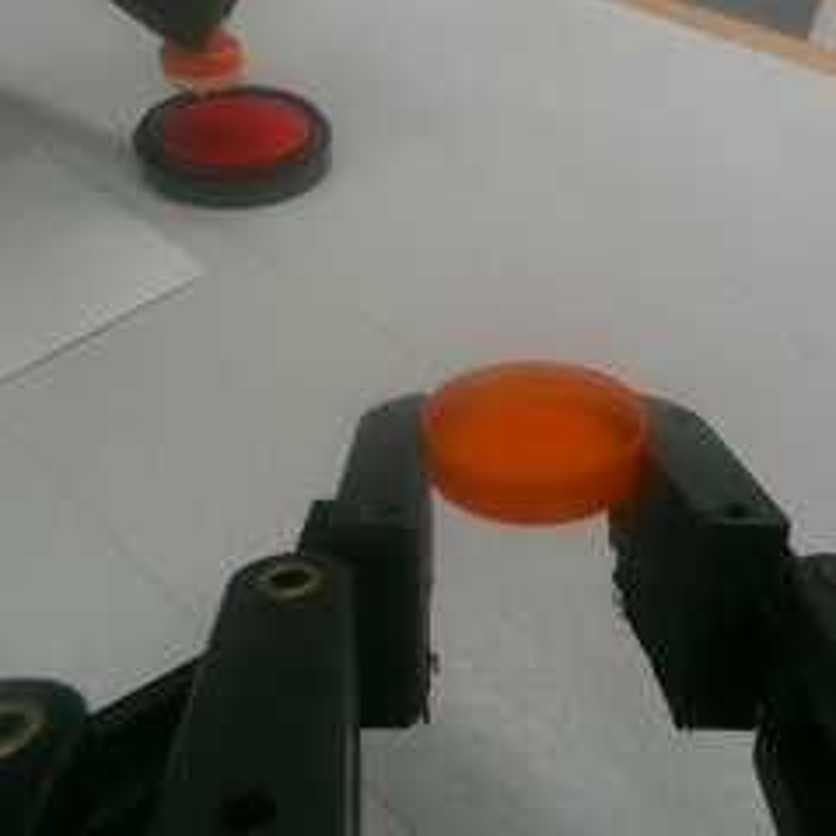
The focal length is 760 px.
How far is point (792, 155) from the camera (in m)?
0.31
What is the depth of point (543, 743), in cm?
14.2
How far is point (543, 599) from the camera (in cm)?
16.3
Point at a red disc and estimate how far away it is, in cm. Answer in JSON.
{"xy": [225, 127], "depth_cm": 27.3}
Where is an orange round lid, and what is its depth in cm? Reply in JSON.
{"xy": [533, 424], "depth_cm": 10.4}
